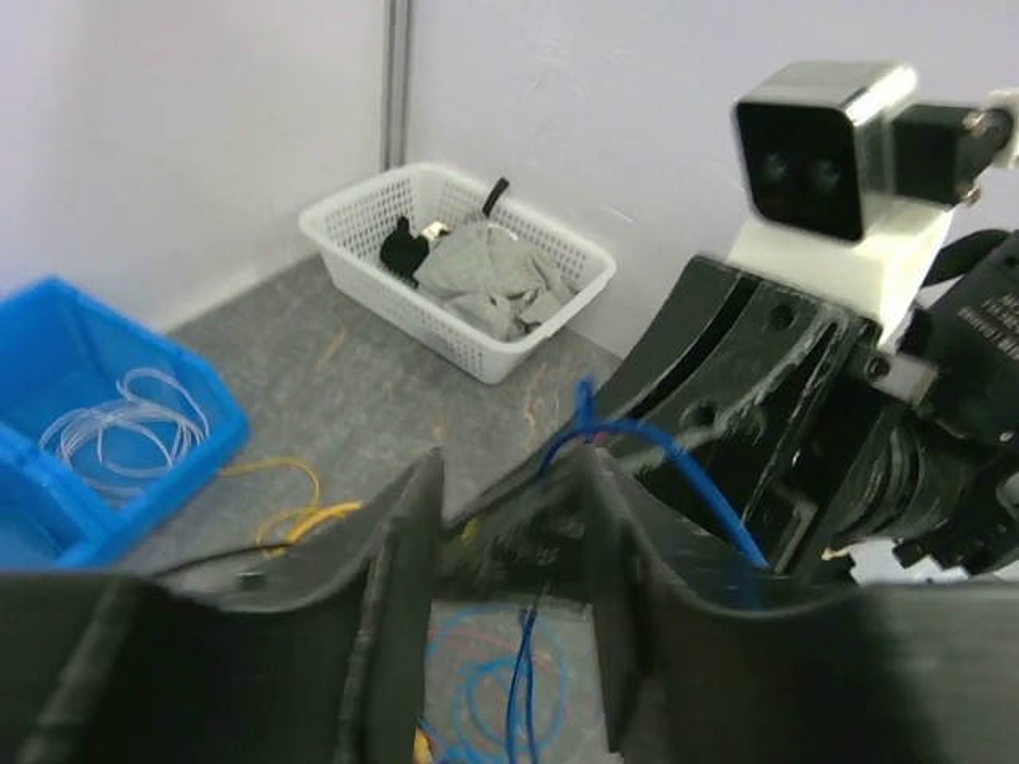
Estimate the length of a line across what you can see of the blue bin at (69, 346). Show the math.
True span ≈ 21.9 cm
Edge pixels: (124, 317), (124, 553)
Apparent span = 553 - 317 = 236 px
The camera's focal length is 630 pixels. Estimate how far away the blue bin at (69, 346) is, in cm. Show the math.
Depth = focal length × true span / apparent span = 630 × 21.9 / 236 = 58.5 cm
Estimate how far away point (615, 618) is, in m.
0.094
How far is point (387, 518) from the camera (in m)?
0.099
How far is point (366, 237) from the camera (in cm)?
86.8
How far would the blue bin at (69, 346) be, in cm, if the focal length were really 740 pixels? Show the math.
Depth = focal length × true span / apparent span = 740 × 21.9 / 236 = 68.7 cm
